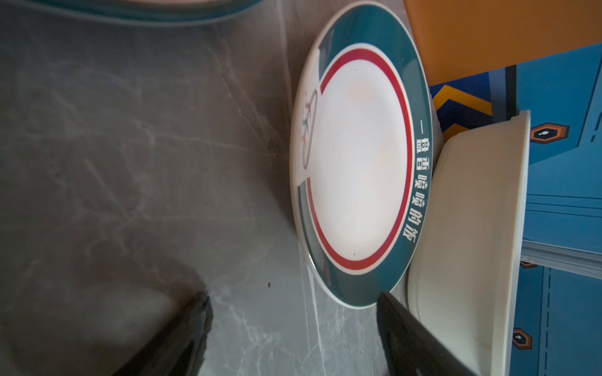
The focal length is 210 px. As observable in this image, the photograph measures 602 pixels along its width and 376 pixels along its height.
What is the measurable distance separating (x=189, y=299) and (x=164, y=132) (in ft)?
0.222

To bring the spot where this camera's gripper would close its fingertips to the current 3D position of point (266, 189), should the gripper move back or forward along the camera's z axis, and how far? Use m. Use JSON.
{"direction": "forward", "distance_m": 0.023}

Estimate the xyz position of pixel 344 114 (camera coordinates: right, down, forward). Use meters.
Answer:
(0.037, -0.048, 0.152)

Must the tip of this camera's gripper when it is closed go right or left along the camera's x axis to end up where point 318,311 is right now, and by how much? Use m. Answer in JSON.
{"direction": "right", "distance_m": 0.019}

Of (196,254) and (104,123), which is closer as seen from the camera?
(104,123)

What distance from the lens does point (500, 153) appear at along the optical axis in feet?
0.782

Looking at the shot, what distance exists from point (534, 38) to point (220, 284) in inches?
15.24

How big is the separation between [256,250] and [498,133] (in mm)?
324

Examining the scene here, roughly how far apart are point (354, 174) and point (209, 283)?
4.82 inches

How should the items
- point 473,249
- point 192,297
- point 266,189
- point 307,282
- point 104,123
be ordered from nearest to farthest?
point 104,123, point 192,297, point 266,189, point 307,282, point 473,249

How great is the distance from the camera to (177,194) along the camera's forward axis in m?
0.087

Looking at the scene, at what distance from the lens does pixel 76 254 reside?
6.9 cm

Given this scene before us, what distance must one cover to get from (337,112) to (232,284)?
0.390 ft

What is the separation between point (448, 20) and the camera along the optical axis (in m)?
0.252

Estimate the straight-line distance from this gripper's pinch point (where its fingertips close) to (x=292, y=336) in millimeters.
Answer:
60

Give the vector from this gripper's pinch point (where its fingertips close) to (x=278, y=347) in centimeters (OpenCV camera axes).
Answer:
(-0.8, 4.3, 3.5)

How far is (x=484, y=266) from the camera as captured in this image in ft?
0.644

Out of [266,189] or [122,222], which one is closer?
[122,222]

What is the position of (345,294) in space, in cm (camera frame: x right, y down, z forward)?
(3.3, 6.6, 13.5)

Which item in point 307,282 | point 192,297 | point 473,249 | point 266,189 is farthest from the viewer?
point 473,249

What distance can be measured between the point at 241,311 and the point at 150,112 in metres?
0.097

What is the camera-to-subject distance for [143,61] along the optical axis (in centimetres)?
7.7

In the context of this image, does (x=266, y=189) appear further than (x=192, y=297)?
Yes

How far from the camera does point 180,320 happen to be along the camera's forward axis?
72 mm

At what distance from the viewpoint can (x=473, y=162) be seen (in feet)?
0.840

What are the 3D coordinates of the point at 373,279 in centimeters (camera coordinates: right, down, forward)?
(6.5, 7.2, 17.1)

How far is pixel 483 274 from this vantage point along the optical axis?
0.637ft
